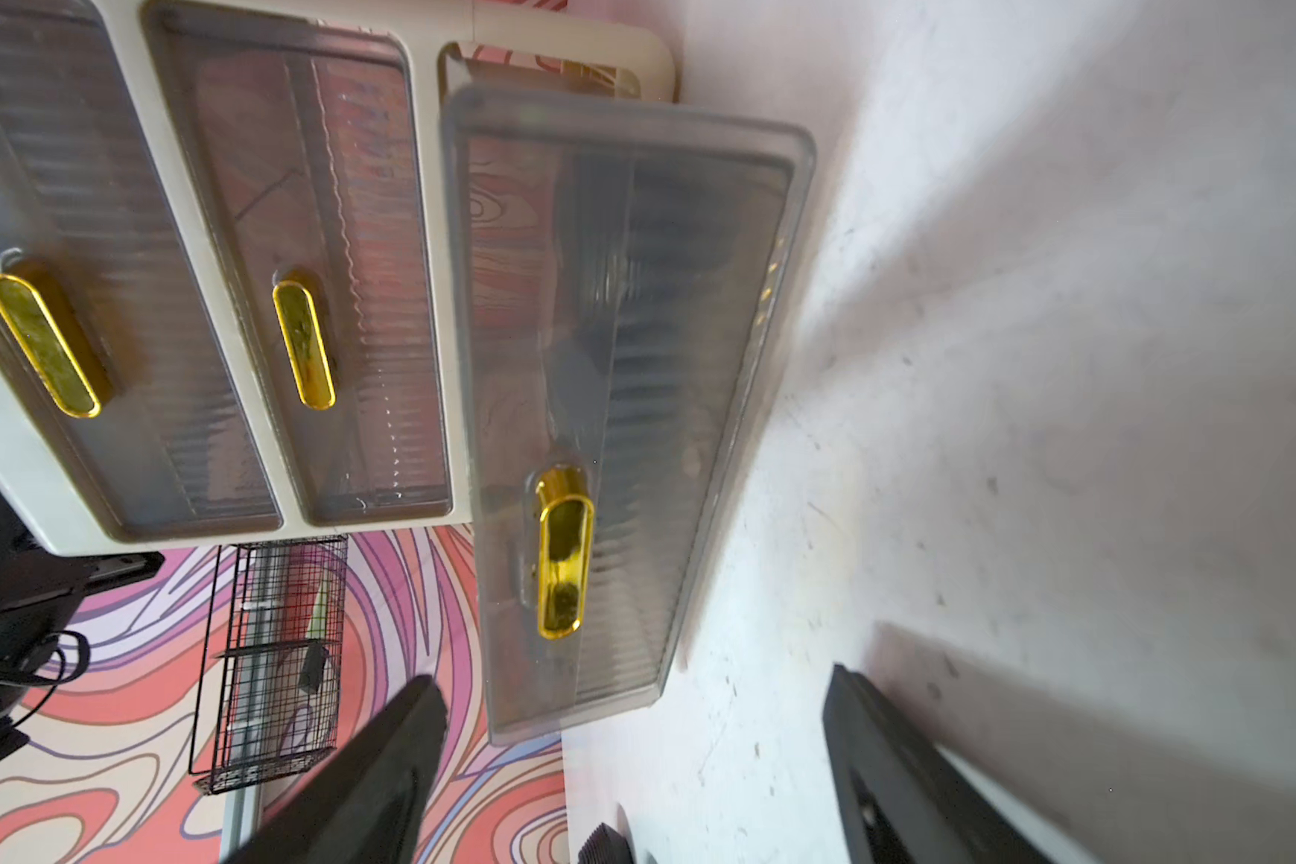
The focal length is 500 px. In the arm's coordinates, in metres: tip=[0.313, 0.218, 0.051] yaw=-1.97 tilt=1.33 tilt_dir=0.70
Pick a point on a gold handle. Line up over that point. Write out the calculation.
Gold handle: at (567, 508)
Where the gripper would land: (854, 672)
Error right in the image ≈ -0.031 m
Error up in the image ≈ 0.029 m
Image right, in the arm's axes = (cos(yaw), sin(yaw)) = (cos(-1.97), sin(-1.97)) = (-0.389, -0.921)
Image up, in the arm's axes = (-sin(yaw), cos(yaw)) = (0.921, -0.389)
Move = error right × image right + error up × image up = -0.031 × (-0.389, -0.921) + 0.029 × (0.921, -0.389) = (0.039, 0.017) m
New position = tip + move = (0.313, 0.218) + (0.039, 0.017) = (0.352, 0.235) m
Distance to move = √(0.039² + 0.017²) = 0.043 m
Lined up to begin with (within 0.02 m)? 0.043 ≥ 0.02, so no
